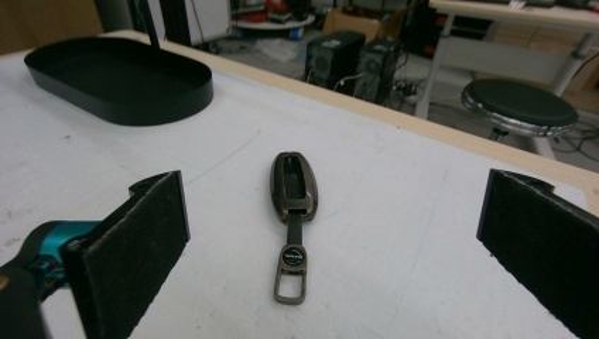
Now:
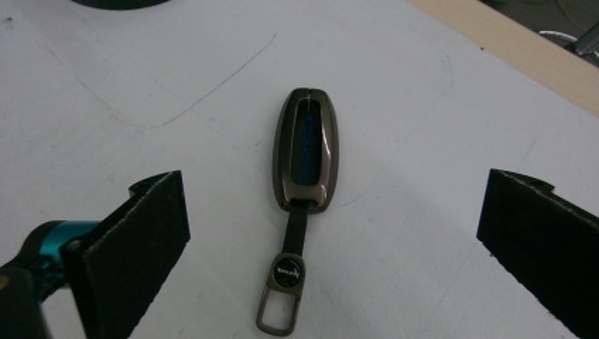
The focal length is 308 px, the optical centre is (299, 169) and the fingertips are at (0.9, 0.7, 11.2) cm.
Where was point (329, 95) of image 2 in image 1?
[304, 155]
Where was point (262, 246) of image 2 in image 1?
[269, 248]
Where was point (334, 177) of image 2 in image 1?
[316, 196]
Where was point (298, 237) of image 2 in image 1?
[297, 232]
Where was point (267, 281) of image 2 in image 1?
[278, 266]
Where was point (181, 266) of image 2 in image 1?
[206, 269]
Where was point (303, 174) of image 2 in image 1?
[293, 193]
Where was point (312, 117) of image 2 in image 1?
[294, 166]
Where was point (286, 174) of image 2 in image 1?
[282, 195]
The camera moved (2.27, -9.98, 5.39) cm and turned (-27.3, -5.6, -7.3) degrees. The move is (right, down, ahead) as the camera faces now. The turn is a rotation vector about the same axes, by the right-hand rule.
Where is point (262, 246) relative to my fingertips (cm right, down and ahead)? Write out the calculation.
Match in image 1: (269, 248)
Lens distortion: small
Corrected for the turn = (269, 248) rotated by (27.3, 5.6, 7.3) degrees = (300, 96)
Disparity in y = 96 − 246 = -150 px
Pixels from centre = 96 − 169 = -73 px
Depth = (focal length × move down − pixels from centre × move ahead) / disparity = (308 × (-9.98) − (-73) × 5.39) / (-150) = (-3073.84 − (-393.47)) / (-150) = -2680.37 / (-150) = 17.9 cm
Right of the camera = (x − centre x) × depth / focal length = (262 − 299) × 17.9 / 308 = -2.2 cm
Down from the camera = (y − centre y) × depth / focal length = (246 − 169) × 17.9 / 308 = 4.5 cm
From the fingertips = (right, down, depth) − fingertips = (-2.2, 4.5, 17.9) − (0.9, 0.7, 11.2) = (-3.1, 3.8, 6.7) cm
Between the fingers? no
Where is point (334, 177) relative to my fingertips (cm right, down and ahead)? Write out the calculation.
Match in image 1: (316, 196)
Lens distortion: small
Corrected for the turn = (316, 196) rotated by (27.3, 5.6, 7.3) degrees = (356, 47)
Disparity in y = 47 − 177 = -130 px
Pixels from centre = 47 − 169 = -122 px
Depth = (focal length × move down − pixels from centre × move ahead) / disparity = (308 × (-9.98) − (-122) × 5.39) / (-130) = (-3073.84 − (-657.58)) / (-130) = -2416.26 / (-130) = 18.6 cm
Right of the camera = (x − centre x) × depth / focal length = (334 − 299) × 18.6 / 308 = 2.1 cm
Down from the camera = (y − centre y) × depth / focal length = (177 − 169) × 18.6 / 308 = 0.5 cm
From the fingertips = (right, down, depth) − fingertips = (2.1, 0.5, 18.6) − (0.9, 0.7, 11.2) = (1.2, -0.2, 7.4) cm
Between the fingers? no
